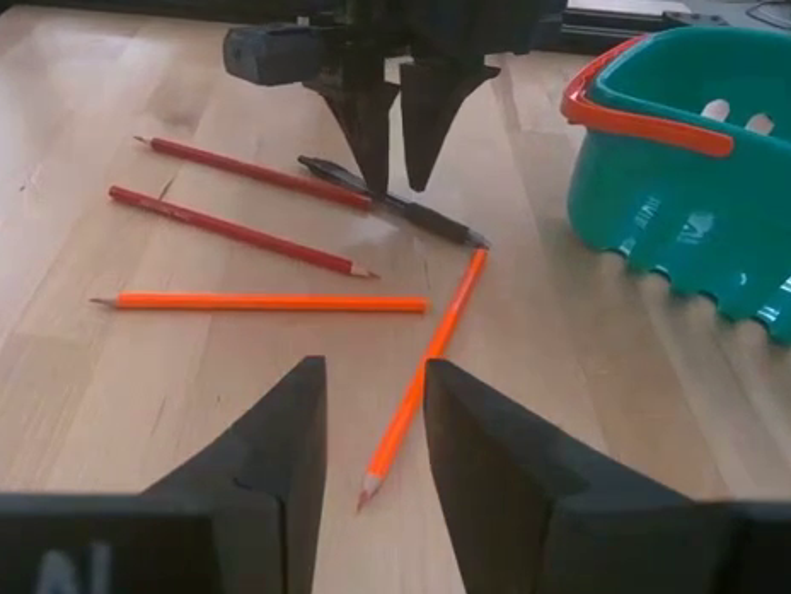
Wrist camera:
How far is the teal basket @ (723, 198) from the tool's pointing line, up or down, in the wrist camera image in millimeters?
Answer: Looks like 11mm up.
How far apart sideways are the gripper tips and the orange pencil @ (386, 451), and in what direction in millimeters?
Answer: 16mm right.
How much more must the gripper move forward for its fingers to be level with the black pen in millimeters?
Answer: Still 237mm.
Estimate how far the red pencil @ (202, 221) sits to the left or right of the gripper tips. Answer in millimeters.
Answer: Probably 82mm left.
Along the approach direction, how far is the teal basket past the fingertips in millimeters?
Answer: It's 166mm.
Am I supposed to move up or down in my camera frame to point at the orange pencil @ (386, 451)?
Answer: Go down.
Work out how far left or right the black pen is from the claw. Answer in millimeters.
Answer: About 63mm right, I think.
